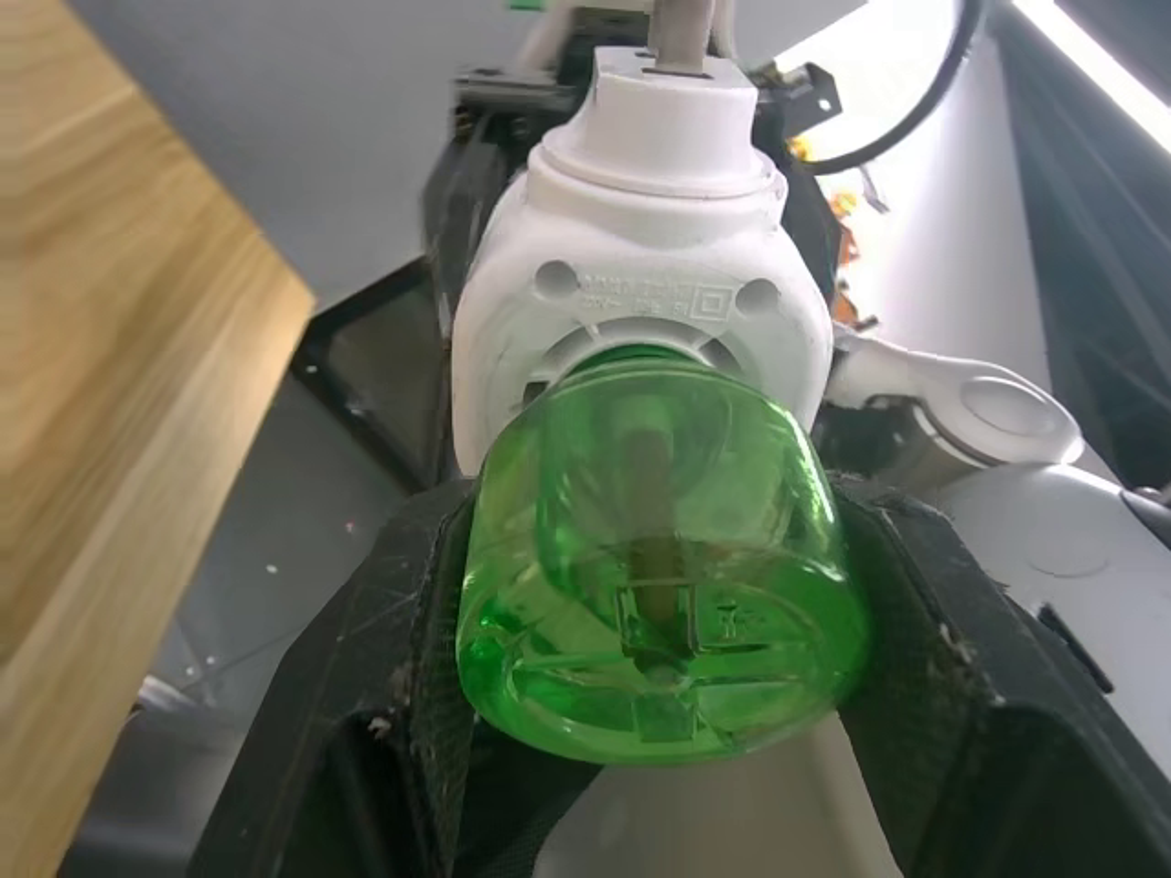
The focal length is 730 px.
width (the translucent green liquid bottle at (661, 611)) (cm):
3.7
